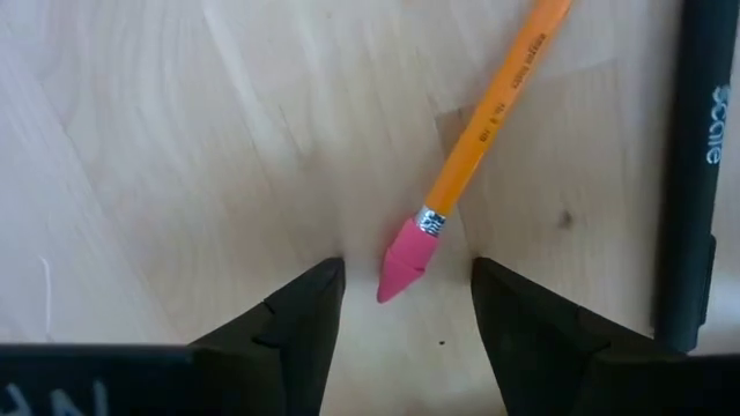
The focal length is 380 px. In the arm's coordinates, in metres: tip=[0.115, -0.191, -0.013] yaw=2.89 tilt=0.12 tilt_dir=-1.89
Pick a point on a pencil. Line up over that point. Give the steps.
Pencil: at (409, 252)
Spot straight below the gripper: (407, 276)
Error right in the image ≈ -0.001 m
Error up in the image ≈ 0.010 m
Image right, in the arm's axes = (cos(yaw), sin(yaw)) = (cos(2.89), sin(2.89)) = (-0.969, 0.249)
Image up, in the arm's axes = (-sin(yaw), cos(yaw)) = (-0.249, -0.969)
Move = error right × image right + error up × image up = -0.001 × (-0.969, 0.249) + 0.010 × (-0.249, -0.969) = (-0.002, -0.010) m
Goal = tip + move = (0.115, -0.191) + (-0.002, -0.010) = (0.113, -0.201) m
Length of the move = √((-0.002)² + (-0.010)²) = 0.010 m
Lined up already (within 0.02 m)? 0.010 < 0.02, so yes
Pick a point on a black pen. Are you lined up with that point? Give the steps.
Black pen: at (687, 243)
Spot straight below the gripper: (407, 276)
Error right in the image ≈ 0.074 m
Error up in the image ≈ 0.012 m
Image right, in the arm's axes = (cos(yaw), sin(yaw)) = (cos(2.89), sin(2.89)) = (-0.969, 0.249)
Image up, in the arm's axes = (-sin(yaw), cos(yaw)) = (-0.249, -0.969)
Move = error right × image right + error up × image up = 0.074 × (-0.969, 0.249) + 0.012 × (-0.249, -0.969) = (-0.075, 0.007) m
Goal = tip + move = (0.115, -0.191) + (-0.075, 0.007) = (0.040, -0.184) m
Length of the move = √((-0.075)² + 0.007²) = 0.075 m
Lined up (within 0.02 m)? 0.075 ≥ 0.02, so no
